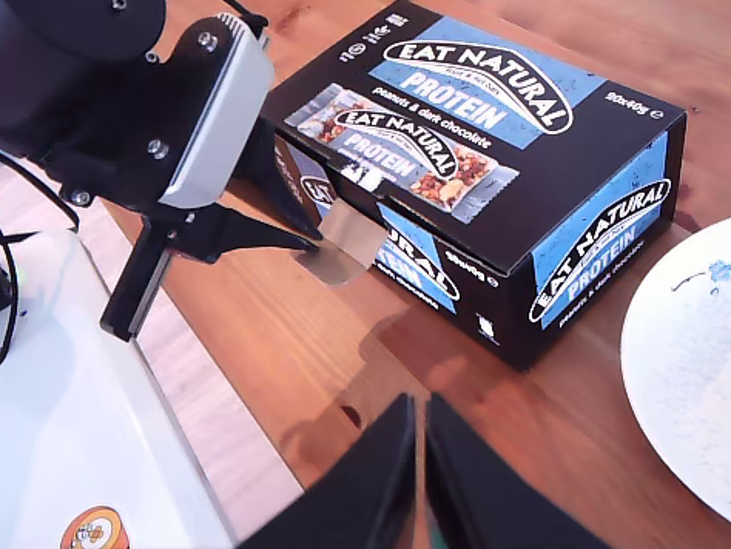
Of point <663, 421> and point <88, 299>, which is a longer way from the camera?
=> point <88, 299>
the depth at point <233, 321> (cm)? Just the number.
=> 47.1
I'd like to know the distance between point <233, 321> and point <327, 290>. Give it in cm. Just the number.
=> 6.6
